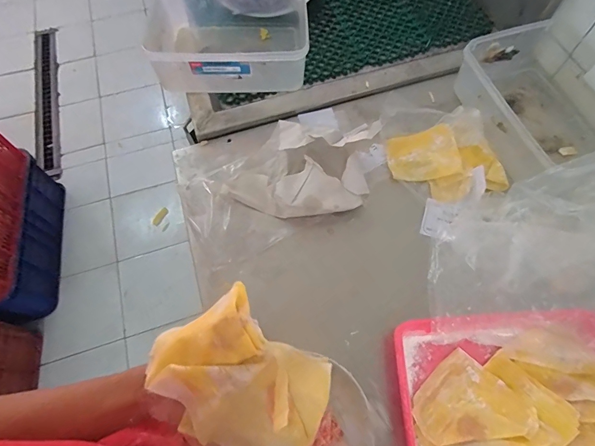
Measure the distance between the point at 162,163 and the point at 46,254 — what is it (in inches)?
22.03

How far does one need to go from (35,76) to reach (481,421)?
7.545 ft

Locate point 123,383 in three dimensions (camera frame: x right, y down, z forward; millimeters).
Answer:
(-174, 161, 381)

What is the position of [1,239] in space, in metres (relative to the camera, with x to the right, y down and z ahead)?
(-0.931, 0.049, 1.189)

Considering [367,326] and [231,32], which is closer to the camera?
[367,326]

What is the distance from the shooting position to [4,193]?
1238 millimetres

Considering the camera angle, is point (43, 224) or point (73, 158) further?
point (73, 158)

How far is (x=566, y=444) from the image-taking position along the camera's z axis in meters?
0.42

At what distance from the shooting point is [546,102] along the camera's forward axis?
66.0 centimetres

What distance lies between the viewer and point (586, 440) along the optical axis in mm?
420

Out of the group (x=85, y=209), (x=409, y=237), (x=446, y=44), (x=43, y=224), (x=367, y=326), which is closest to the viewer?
(x=367, y=326)

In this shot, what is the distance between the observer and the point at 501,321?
47.4cm

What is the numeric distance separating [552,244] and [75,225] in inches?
64.01

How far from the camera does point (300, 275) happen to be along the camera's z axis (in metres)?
0.55

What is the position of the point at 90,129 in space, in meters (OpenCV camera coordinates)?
(-0.989, -0.452, 1.763)

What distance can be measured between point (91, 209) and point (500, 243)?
1.55 metres

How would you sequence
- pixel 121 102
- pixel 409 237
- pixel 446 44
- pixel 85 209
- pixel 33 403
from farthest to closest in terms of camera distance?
1. pixel 121 102
2. pixel 85 209
3. pixel 446 44
4. pixel 409 237
5. pixel 33 403

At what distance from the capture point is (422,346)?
0.50 m

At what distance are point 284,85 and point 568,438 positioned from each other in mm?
670

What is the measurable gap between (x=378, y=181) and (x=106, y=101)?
1671 mm

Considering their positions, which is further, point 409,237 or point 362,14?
point 362,14

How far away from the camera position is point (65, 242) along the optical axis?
147.3cm

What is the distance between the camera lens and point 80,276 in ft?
4.72
